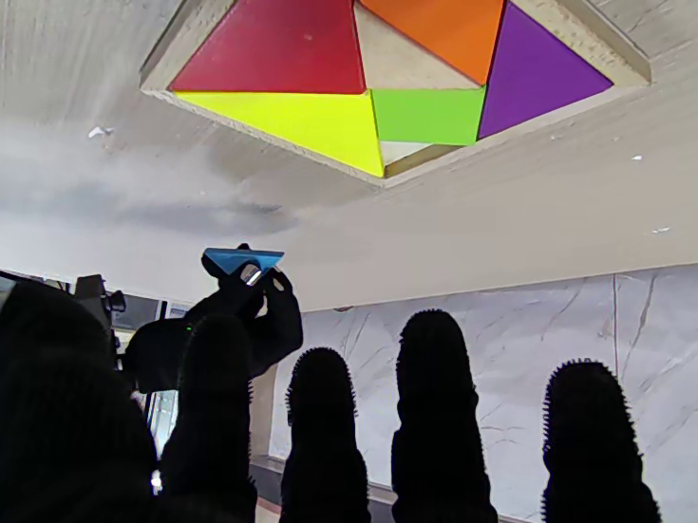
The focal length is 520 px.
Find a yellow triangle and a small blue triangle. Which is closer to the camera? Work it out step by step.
Yellow triangle: at (325, 123), depth ≈ 26.2 cm
Small blue triangle: at (227, 258), depth ≈ 40.9 cm
Comparison: 26.2 < 40.9
Closer: yellow triangle
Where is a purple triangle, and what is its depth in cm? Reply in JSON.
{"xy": [544, 78], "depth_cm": 20.9}
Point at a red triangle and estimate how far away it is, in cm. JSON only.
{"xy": [282, 47], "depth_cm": 20.5}
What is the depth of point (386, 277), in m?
0.618
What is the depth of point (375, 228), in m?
0.452
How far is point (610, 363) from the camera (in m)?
0.555
